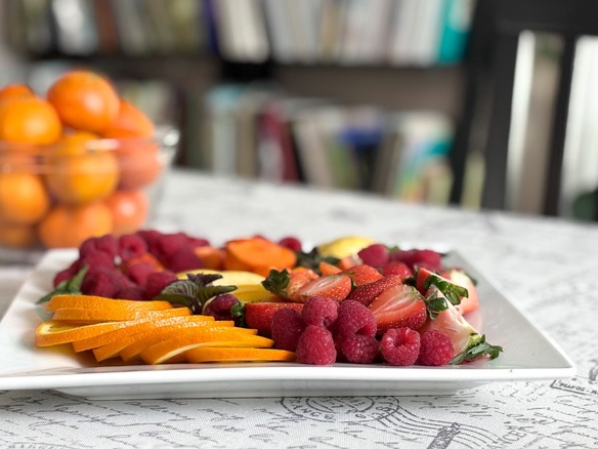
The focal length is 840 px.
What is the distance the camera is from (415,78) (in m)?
2.29

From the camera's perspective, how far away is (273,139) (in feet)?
7.51

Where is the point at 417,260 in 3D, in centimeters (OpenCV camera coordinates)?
(10, 3, 69)

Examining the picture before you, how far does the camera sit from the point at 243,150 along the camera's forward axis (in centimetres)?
239

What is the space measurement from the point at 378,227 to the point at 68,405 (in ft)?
1.96

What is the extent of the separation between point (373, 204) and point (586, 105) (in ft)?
3.64

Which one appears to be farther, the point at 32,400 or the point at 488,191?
the point at 488,191

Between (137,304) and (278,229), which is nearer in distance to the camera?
(137,304)

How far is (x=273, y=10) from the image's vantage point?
2.22 meters

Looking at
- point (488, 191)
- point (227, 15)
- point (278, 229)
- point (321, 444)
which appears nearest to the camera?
point (321, 444)

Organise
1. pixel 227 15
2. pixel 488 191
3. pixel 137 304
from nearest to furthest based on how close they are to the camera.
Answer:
pixel 137 304, pixel 488 191, pixel 227 15

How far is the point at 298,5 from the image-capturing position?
2179 millimetres

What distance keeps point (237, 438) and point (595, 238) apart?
683 mm

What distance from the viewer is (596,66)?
2.07m

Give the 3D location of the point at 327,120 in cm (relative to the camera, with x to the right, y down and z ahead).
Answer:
(7, -27, 220)

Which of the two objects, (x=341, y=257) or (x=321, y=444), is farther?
(x=341, y=257)

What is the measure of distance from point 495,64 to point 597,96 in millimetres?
957

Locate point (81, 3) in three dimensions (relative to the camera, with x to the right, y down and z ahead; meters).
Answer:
(-0.67, -0.68, 2.58)

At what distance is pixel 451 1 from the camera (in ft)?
6.49

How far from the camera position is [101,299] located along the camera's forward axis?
57 centimetres

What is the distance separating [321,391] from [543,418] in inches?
5.5

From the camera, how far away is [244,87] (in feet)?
8.16

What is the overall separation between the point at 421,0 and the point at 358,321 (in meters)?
1.61
